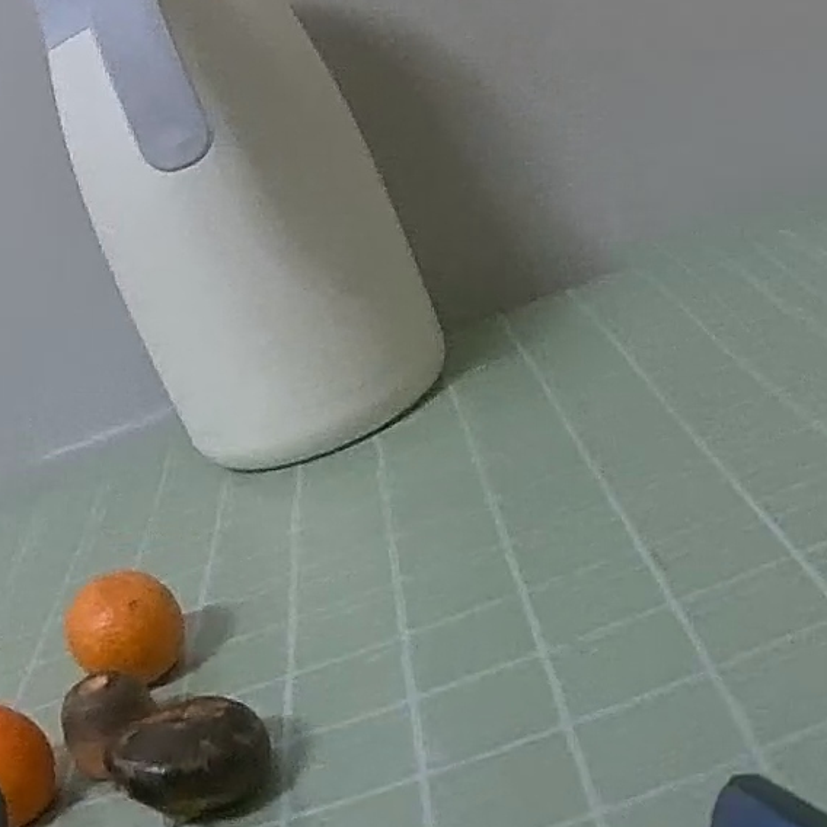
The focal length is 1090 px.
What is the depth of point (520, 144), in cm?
52.3
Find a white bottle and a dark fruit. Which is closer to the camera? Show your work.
White bottle: pixel (271, 144), depth ≈ 40.9 cm
Dark fruit: pixel (198, 756), depth ≈ 25.5 cm
Comparison: 25.5 < 40.9
Closer to the camera: dark fruit
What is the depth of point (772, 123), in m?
0.51
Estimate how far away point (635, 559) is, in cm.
30.0
